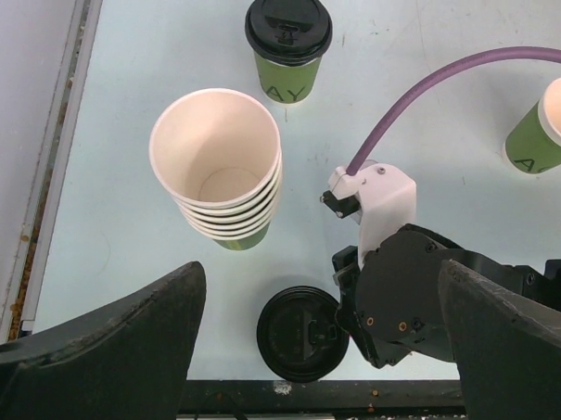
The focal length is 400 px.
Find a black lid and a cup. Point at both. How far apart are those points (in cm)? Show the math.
Black lid: pixel (302, 340), depth ≈ 40.4 cm
Cup: pixel (541, 134), depth ≈ 43.7 cm
Offset in the image plane ≈ 33.9 cm
Depth offset = 43.7 - 40.4 = 3.3 cm
Straight-line distance = √(offset in the image plane² + depth offset²) = √(33.9² + 3.3²) = 34.1 cm
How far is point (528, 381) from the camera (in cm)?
8.5
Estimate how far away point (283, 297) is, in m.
0.408
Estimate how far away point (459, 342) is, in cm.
12.7
